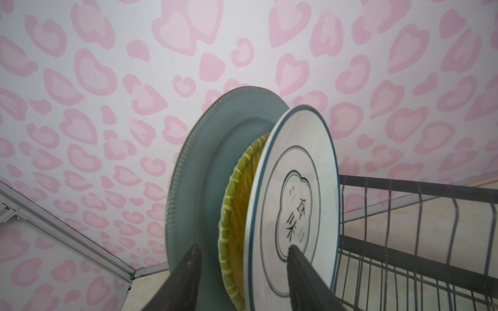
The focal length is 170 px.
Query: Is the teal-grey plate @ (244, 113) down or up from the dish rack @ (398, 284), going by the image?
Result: Up
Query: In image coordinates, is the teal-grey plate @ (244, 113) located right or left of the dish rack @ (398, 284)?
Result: Left
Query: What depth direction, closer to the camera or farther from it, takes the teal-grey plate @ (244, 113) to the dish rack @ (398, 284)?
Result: Farther
